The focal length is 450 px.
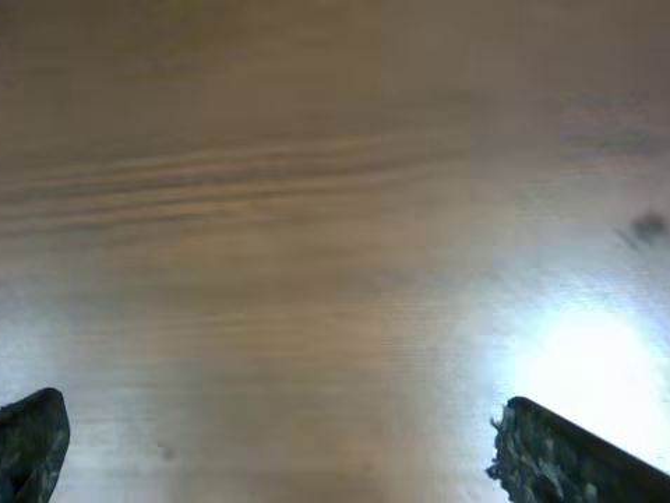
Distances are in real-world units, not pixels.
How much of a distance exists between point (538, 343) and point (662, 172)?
106mm

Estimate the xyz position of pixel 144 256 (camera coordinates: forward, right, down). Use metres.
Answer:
(0.263, -0.115, 0.003)

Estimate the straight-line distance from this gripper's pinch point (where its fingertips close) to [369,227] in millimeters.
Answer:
168

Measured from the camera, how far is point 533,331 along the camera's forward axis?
10.48 inches

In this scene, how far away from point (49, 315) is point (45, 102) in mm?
134

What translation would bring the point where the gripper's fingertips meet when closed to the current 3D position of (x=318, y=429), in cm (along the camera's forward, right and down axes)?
(19.6, -0.1, 8.0)

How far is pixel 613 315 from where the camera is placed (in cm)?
26.2

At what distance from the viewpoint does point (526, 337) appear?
267 millimetres

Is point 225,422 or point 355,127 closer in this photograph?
point 355,127

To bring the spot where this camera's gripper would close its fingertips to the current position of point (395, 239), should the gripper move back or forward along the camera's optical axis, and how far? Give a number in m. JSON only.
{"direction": "forward", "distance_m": 0.160}

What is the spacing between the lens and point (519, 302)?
0.859 feet

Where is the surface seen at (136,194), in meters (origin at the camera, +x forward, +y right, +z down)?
(0.253, -0.116, -0.033)

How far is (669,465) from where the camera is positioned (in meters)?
0.29

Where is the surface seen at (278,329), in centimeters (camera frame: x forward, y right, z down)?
(27.2, -3.5, 4.7)

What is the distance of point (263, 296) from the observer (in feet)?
0.88

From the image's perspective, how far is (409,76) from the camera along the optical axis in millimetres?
231

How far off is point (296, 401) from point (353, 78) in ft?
0.64

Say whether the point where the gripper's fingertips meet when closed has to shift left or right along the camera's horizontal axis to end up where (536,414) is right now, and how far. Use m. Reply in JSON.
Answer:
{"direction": "right", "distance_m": 0.047}

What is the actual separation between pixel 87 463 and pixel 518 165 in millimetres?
343

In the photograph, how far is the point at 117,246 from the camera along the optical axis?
262mm

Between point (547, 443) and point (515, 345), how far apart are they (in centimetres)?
19.9

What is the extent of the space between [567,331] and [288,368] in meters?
0.16

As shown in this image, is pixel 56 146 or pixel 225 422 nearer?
pixel 56 146

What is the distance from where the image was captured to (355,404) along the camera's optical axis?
285 millimetres

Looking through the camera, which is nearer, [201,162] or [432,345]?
[201,162]
